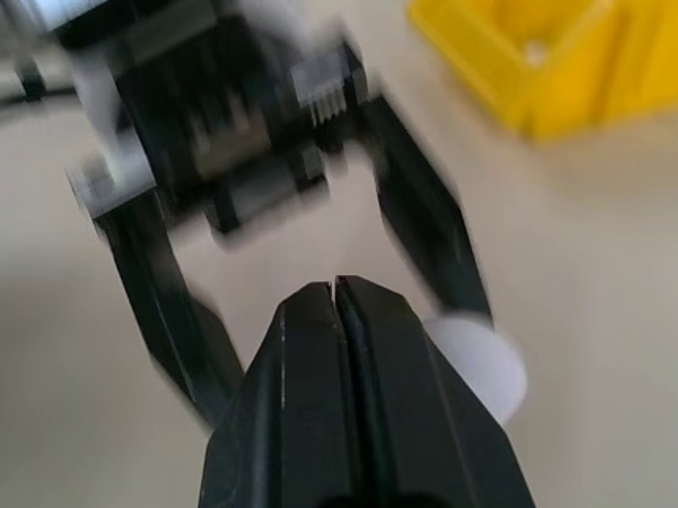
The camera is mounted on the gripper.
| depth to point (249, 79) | 14.2 cm |
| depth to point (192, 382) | 12.9 cm |
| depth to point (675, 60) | 32.3 cm |
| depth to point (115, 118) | 14.3 cm |
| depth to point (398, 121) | 15.5 cm |
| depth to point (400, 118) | 15.5 cm |
